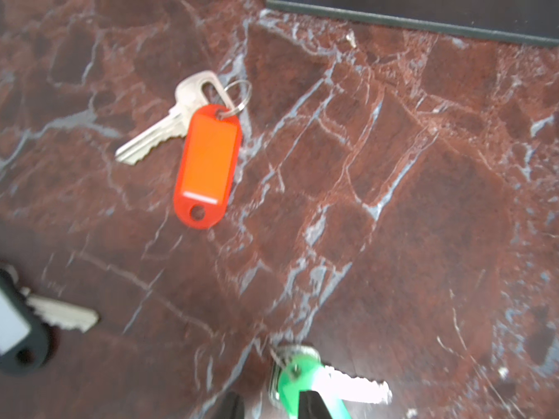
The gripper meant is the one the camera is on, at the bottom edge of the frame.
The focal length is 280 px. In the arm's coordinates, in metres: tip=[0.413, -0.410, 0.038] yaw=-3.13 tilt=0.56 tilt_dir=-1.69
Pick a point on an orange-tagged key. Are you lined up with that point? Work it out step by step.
Orange-tagged key: pixel (208, 167)
Spot straight below the gripper: (266, 379)
Error right in the picture ~ -0.024 m
Error up in the picture ~ 0.084 m
Picture right, in the arm's axes = (cos(yaw), sin(yaw)) = (cos(-3.13), sin(-3.13)) = (-1.000, -0.012)
Picture up, in the arm's axes = (-sin(yaw), cos(yaw)) = (0.012, -1.000)
Move = error right * picture right + error up * picture up = -0.024 * (-1.000, -0.012) + 0.084 * (0.012, -1.000) = (0.025, -0.084) m
New position = tip + move = (0.413, -0.410) + (0.025, -0.084) = (0.438, -0.494) m
Length of the move = sqrt(0.025**2 + (-0.084)**2) = 0.088 m
Lined up (within 0.02 m)? 0.088 >= 0.02, so no
